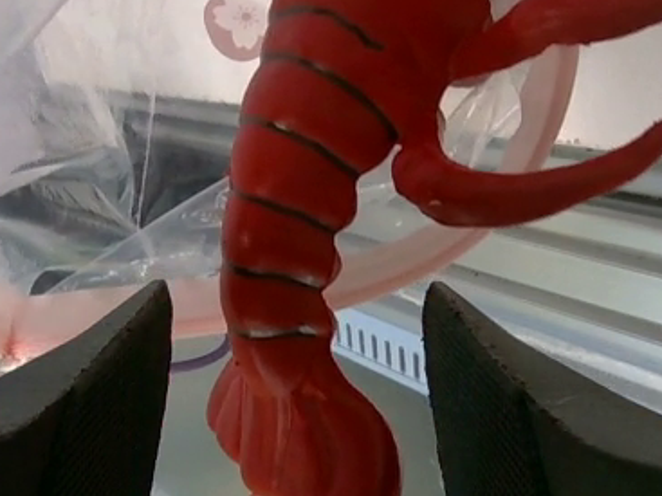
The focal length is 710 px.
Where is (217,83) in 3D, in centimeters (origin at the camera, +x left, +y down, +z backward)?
(7.8, -11.3, -46.8)

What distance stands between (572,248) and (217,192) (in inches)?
10.47

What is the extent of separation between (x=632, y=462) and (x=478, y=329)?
58 mm

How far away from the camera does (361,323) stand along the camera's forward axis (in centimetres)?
44.1

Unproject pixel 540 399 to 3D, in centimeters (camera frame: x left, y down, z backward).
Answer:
(-2.6, 1.9, -8.7)

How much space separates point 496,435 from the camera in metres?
0.100

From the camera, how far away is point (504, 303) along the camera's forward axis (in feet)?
1.155

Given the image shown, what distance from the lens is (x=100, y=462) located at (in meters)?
0.095

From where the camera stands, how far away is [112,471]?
99mm

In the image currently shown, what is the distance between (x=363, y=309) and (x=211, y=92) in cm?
18.3

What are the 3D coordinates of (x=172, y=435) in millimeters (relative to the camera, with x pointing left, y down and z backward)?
(174, 201, -742)

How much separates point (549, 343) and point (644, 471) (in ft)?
0.955

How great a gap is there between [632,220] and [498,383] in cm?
21.5

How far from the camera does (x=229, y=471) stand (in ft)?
2.173

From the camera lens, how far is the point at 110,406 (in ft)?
0.325

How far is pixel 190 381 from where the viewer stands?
66.8 centimetres

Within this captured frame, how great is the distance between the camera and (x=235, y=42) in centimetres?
44.0

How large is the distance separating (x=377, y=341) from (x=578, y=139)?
0.615ft
